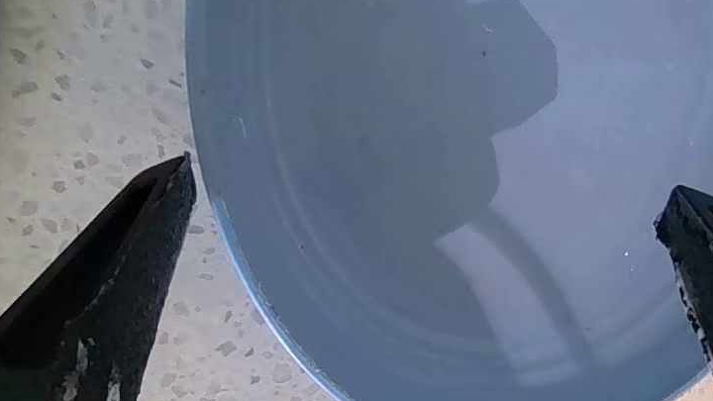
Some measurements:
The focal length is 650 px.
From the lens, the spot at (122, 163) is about 14 centimetres away.
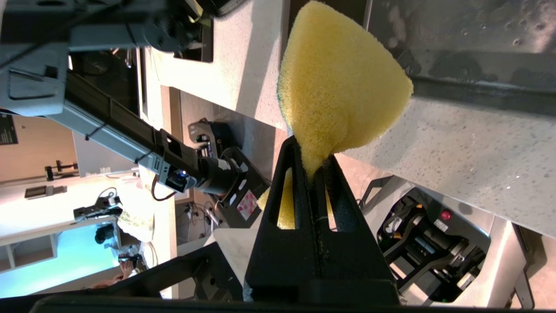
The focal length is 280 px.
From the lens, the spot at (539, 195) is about 25 centimetres away.
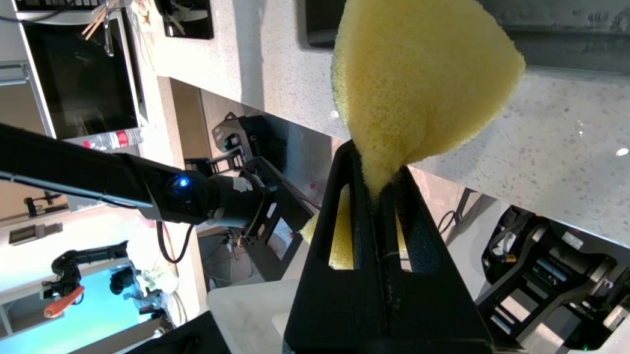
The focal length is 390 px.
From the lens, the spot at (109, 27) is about 120 centimetres away.
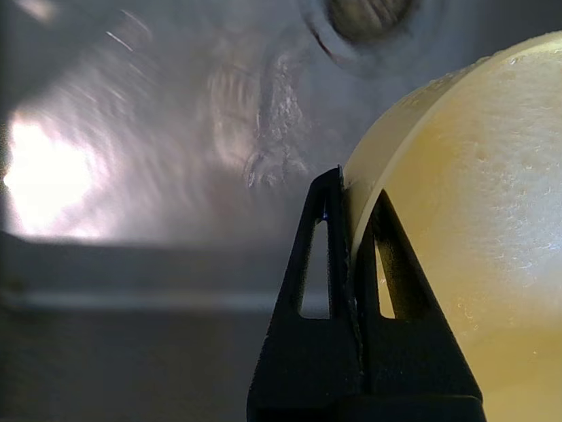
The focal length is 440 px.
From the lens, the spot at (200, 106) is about 31 centimetres away.
